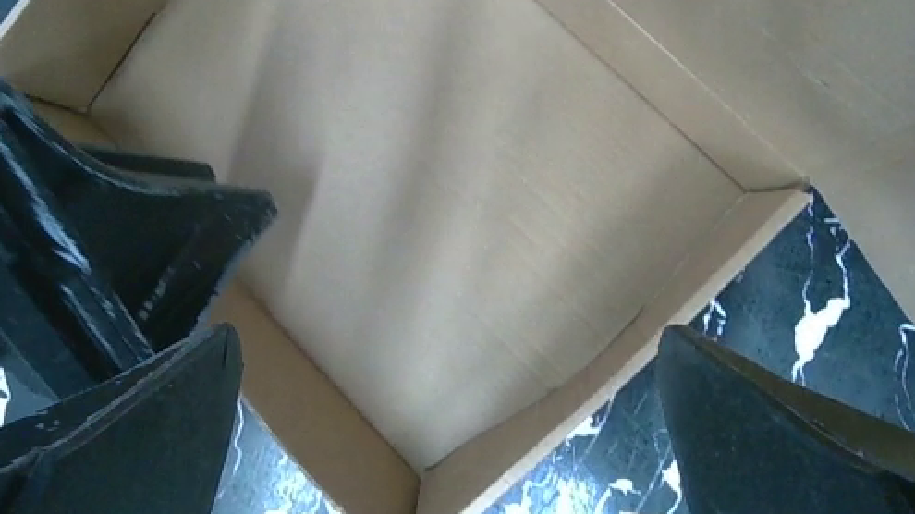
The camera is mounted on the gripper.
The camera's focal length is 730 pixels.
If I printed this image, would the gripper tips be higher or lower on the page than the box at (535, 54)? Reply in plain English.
The gripper tips are lower in the image.
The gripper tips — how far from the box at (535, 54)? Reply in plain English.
Looks like 185 mm.
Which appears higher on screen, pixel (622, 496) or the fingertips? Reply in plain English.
The fingertips are higher in the camera image.
